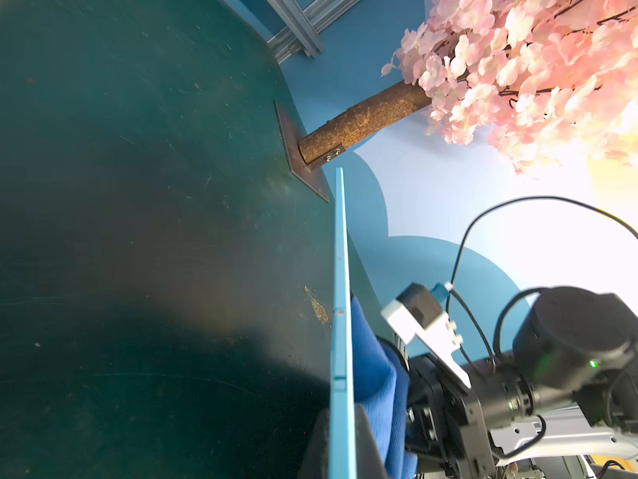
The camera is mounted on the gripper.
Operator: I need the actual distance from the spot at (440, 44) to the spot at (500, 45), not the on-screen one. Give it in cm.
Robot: 8.2 centimetres
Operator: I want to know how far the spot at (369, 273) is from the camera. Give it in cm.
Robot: 67.1 centimetres
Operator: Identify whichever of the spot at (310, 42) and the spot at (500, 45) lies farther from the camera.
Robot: the spot at (310, 42)
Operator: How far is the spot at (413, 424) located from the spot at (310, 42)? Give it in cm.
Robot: 62.8 centimetres
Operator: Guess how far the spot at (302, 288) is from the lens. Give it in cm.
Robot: 34.8 centimetres
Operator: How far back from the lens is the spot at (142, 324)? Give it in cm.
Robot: 16.9 centimetres
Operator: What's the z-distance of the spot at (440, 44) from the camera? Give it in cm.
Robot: 40.0 centimetres
